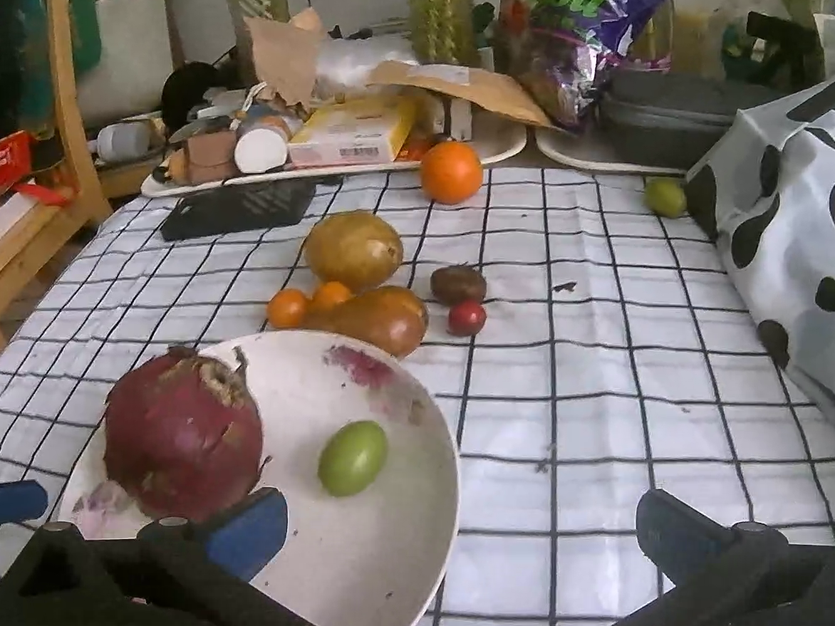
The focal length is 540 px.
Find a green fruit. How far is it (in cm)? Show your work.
Location: (353, 458)
Endpoints: (324, 486), (382, 428)
Apparent size = sqrt((382 - 324)^2 + (486 - 428)^2) = 82 px
Actual size: about 3.7 cm
Depth = focal length * actual size / apparent size = 540 * 3.7 / 82 = 24.4 cm
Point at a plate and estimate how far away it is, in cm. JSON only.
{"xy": [361, 564], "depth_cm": 21.2}
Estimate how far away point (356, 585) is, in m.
0.20
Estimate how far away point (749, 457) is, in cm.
23.8
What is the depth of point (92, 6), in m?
0.65
